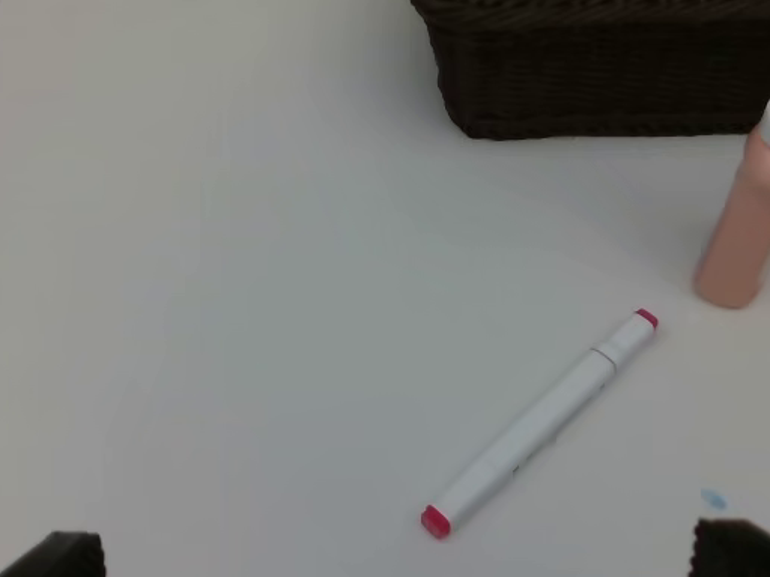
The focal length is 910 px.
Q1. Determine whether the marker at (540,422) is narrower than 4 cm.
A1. yep

